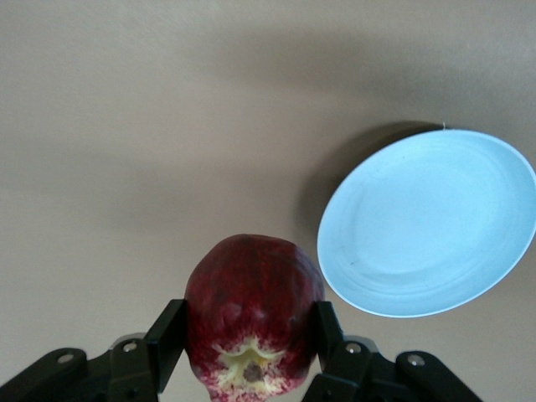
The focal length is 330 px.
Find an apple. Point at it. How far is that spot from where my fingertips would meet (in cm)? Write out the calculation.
Where the fingertips would meet: at (250, 327), depth ≈ 16.4 cm
Apple: at (254, 289), depth ≈ 12.7 cm
Ahead = object depth - fingertip depth = 12.7 - 16.4 = -3.7 cm
Right of the fingertips ≈ 0.4 cm
Down from the fingertips ≈ -2.9 cm
Total distance = sqrt(ahead^2 + right^2 + down^2) = sqrt((-3.7)^2 + 0.4^2 + (-2.9)^2) = 4.7 cm
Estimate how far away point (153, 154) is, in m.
0.281
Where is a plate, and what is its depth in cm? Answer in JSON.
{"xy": [430, 221], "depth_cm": 31.5}
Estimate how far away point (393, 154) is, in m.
0.278
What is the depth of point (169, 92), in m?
0.258
